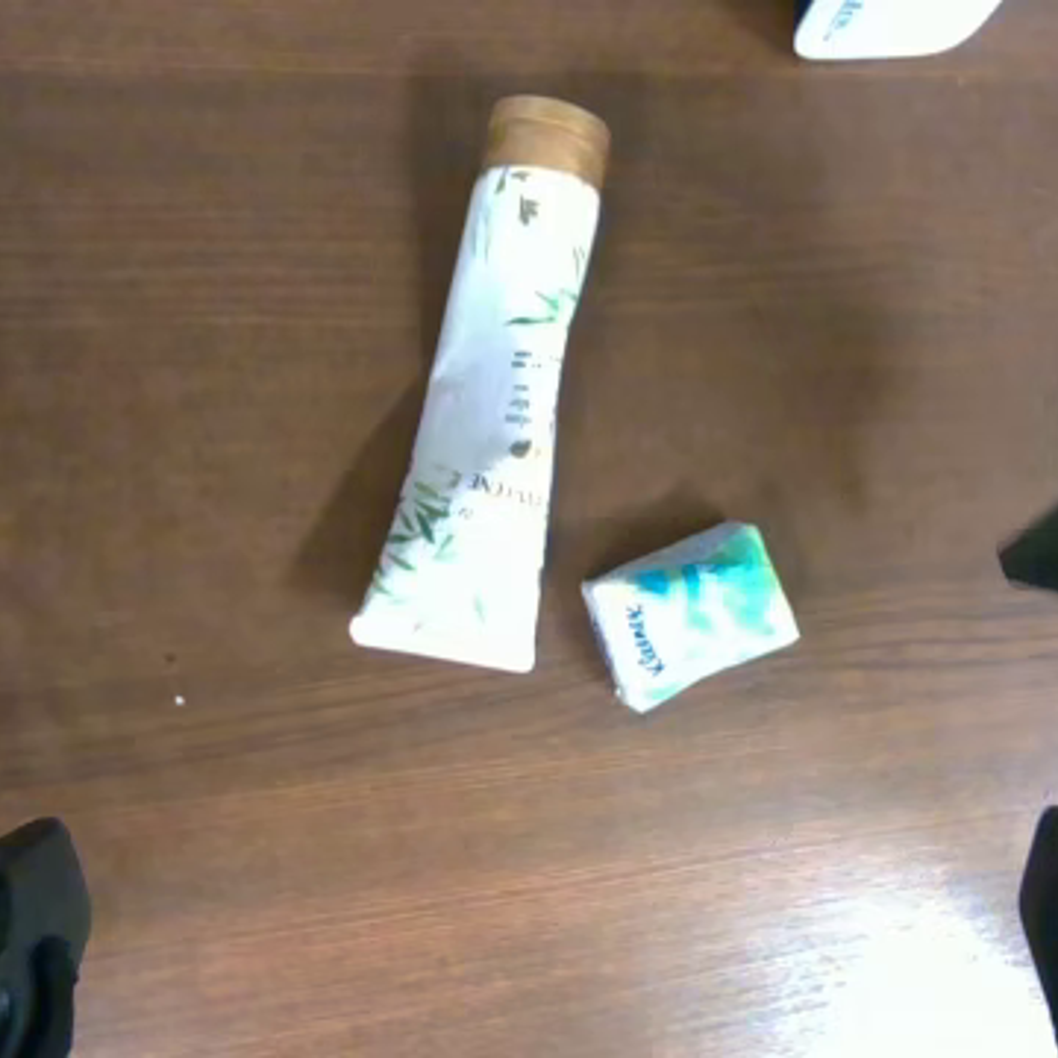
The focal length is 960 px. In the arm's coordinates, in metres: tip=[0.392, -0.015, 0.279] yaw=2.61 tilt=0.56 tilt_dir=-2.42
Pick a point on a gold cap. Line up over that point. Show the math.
Gold cap: at (548, 133)
Going straight down, the gripper lands at: (415, 668)
Offset right in the picture ~ 0.041 m
Offset up in the picture ~ 0.198 m
Picture right, in the arm's axes = (cos(yaw), sin(yaw)) = (cos(2.61), sin(2.61)) = (-0.862, 0.507)
Picture up, in the arm's axes = (-sin(yaw), cos(yaw)) = (-0.507, -0.862)
Move = offset right * picture right + offset up * picture up = 0.041 * (-0.862, 0.507) + 0.198 * (-0.507, -0.862) = (-0.136, -0.150) m
Goal = tip + move = (0.392, -0.015) + (-0.136, -0.150) = (0.256, -0.165) m
Distance to move = sqrt((-0.136)**2 + (-0.150)**2) = 0.202 m
Lined up to begin with (within 0.02 m)? 0.202 >= 0.02, so no
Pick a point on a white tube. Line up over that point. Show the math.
White tube: at (451, 603)
Going straight down, the gripper lands at: (415, 668)
Offset right in the picture ~ 0.011 m
Offset up in the picture ~ 0.026 m
Picture right, in the arm's axes = (cos(yaw), sin(yaw)) = (cos(2.61), sin(2.61)) = (-0.862, 0.507)
Picture up, in the arm's axes = (-sin(yaw), cos(yaw)) = (-0.507, -0.862)
Move = offset right * picture right + offset up * picture up = 0.011 * (-0.862, 0.507) + 0.026 * (-0.507, -0.862) = (-0.023, -0.017) m
Goal = tip + move = (0.392, -0.015) + (-0.023, -0.017) = (0.369, -0.032) m
Distance to move = sqrt((-0.023)**2 + (-0.017)**2) = 0.029 m
Lined up to begin with (within 0.02 m)? 0.029 >= 0.02, so no
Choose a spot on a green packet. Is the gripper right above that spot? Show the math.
Green packet: at (692, 612)
Going straight down, the gripper lands at: (415, 668)
Offset right in the picture ~ 0.103 m
Offset up in the picture ~ 0.024 m
Picture right, in the arm's axes = (cos(yaw), sin(yaw)) = (cos(2.61), sin(2.61)) = (-0.862, 0.507)
Picture up, in the arm's axes = (-sin(yaw), cos(yaw)) = (-0.507, -0.862)
Move = offset right * picture right + offset up * picture up = 0.103 * (-0.862, 0.507) + 0.024 * (-0.507, -0.862) = (-0.101, 0.032) m
Goal = tip + move = (0.392, -0.015) + (-0.101, 0.032) = (0.291, 0.017) m
Distance to move = sqrt((-0.101)**2 + 0.032**2) = 0.106 m
Lined up (within 0.02 m)? 0.106 >= 0.02, so no
